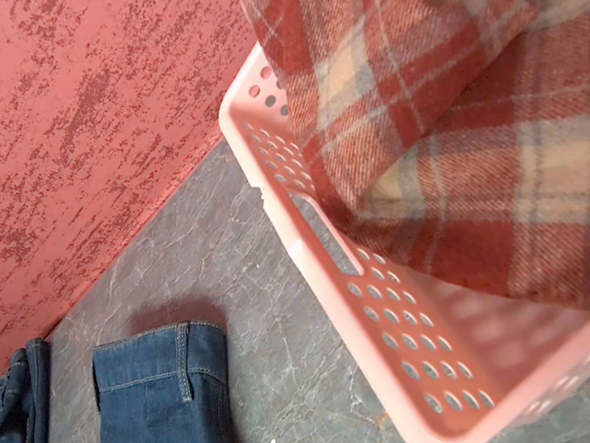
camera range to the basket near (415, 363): 20 cm
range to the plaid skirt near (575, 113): 20 cm
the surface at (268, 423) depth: 33 cm
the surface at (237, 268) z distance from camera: 40 cm
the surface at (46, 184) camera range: 49 cm
